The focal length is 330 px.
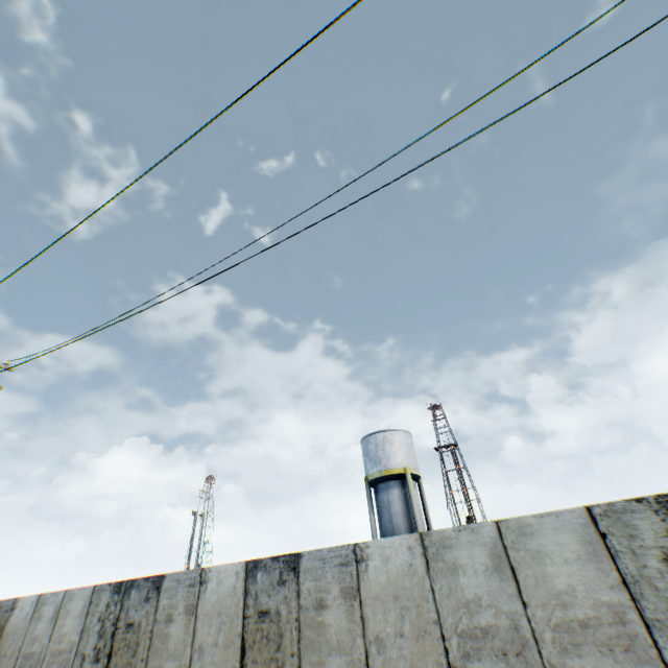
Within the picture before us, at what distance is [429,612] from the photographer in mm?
4938

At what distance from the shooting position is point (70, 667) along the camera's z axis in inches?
298

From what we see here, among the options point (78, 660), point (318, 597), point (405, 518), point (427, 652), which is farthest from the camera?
point (405, 518)

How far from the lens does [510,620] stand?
4.47 metres

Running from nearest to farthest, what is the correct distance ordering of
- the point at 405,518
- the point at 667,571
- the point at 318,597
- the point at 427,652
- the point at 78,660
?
1. the point at 667,571
2. the point at 427,652
3. the point at 318,597
4. the point at 78,660
5. the point at 405,518

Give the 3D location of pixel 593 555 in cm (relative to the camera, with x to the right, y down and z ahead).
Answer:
(342, 292, 440)

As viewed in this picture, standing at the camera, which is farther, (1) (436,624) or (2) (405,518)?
(2) (405,518)

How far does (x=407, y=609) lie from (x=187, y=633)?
4640mm

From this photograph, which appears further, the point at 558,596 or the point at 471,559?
the point at 471,559

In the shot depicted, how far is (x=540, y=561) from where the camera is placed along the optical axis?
4629 millimetres

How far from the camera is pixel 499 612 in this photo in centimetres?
457

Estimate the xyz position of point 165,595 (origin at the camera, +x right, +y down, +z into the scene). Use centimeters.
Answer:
(-368, 571, 730)

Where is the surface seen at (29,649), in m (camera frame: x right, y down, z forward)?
(-7.69, 7.98, 8.44)

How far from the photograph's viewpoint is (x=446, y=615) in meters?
4.83

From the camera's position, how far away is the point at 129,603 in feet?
25.1

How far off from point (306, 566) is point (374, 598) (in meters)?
1.39

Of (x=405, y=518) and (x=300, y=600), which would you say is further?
(x=405, y=518)

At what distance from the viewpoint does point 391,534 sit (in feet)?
72.0

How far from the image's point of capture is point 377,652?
4996 mm

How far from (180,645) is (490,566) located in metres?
6.20

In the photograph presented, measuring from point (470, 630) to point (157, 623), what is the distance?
644 cm

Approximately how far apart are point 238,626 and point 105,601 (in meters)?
4.25

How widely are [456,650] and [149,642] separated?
630cm
